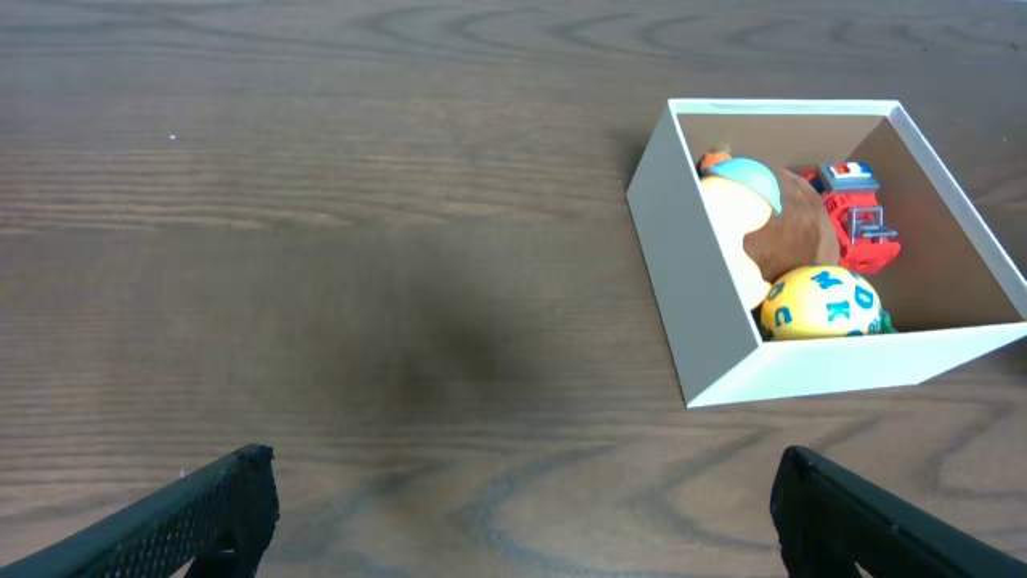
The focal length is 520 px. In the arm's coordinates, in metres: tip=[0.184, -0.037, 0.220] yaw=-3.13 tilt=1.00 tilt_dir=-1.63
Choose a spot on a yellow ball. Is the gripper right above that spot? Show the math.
Yellow ball: at (822, 304)
Spot straight below the gripper: (464, 561)
Error right in the image ≈ 0.204 m
Error up in the image ≈ 0.136 m
Image right, in the arm's axes = (cos(yaw), sin(yaw)) = (cos(-3.13), sin(-3.13)) = (-1.000, -0.012)
Image up, in the arm's axes = (-sin(yaw), cos(yaw)) = (0.012, -1.000)
Move = error right × image right + error up × image up = 0.204 × (-1.000, -0.012) + 0.136 × (0.012, -1.000) = (-0.202, -0.138) m
Target = tip + move = (0.184, -0.037) + (-0.202, -0.138) = (-0.018, -0.175) m
Distance to move = √((-0.202)² + (-0.138)²) = 0.245 m
Lined up (within 0.02 m)? 0.245 ≥ 0.02, so no
